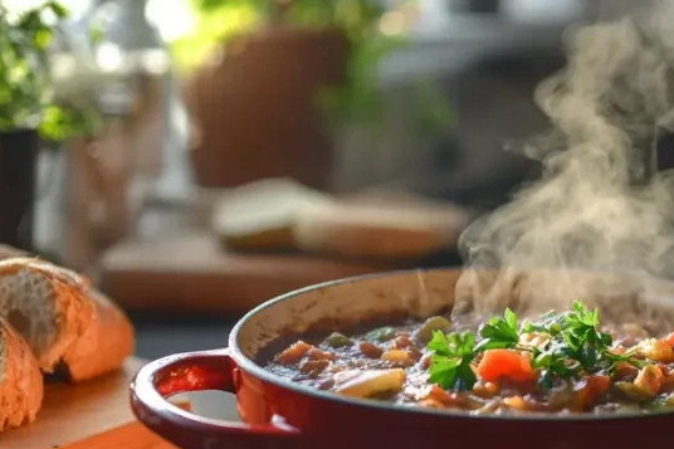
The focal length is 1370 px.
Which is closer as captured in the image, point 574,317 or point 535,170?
point 574,317

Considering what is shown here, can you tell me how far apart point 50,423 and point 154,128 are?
0.84 metres

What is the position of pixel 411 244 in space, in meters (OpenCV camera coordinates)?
(0.09, 0.03, 1.70)

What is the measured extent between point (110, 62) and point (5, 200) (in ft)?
1.31

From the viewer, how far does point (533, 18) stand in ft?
10.4

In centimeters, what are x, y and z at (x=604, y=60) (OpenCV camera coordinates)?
(50, -31, 255)

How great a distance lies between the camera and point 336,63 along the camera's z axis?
215 cm

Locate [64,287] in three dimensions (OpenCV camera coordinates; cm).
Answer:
(-21, 5, 110)

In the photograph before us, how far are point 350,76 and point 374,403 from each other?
1525 millimetres

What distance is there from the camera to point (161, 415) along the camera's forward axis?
75 cm

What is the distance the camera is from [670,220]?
185 centimetres

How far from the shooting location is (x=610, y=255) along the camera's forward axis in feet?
4.85

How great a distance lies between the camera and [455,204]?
87.2 inches

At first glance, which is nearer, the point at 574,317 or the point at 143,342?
the point at 574,317

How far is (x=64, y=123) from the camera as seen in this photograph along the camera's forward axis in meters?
1.53

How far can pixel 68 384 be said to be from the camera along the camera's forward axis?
45.5 inches

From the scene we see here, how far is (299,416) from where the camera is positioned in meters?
0.73

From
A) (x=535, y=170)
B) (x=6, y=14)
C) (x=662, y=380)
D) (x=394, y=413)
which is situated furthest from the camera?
(x=535, y=170)

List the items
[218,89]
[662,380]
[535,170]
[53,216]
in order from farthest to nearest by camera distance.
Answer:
[535,170], [218,89], [53,216], [662,380]

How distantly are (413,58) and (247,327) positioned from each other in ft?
6.38

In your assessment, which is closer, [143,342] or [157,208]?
[143,342]

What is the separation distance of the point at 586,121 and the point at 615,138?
0.16 ft

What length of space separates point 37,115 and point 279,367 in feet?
2.00
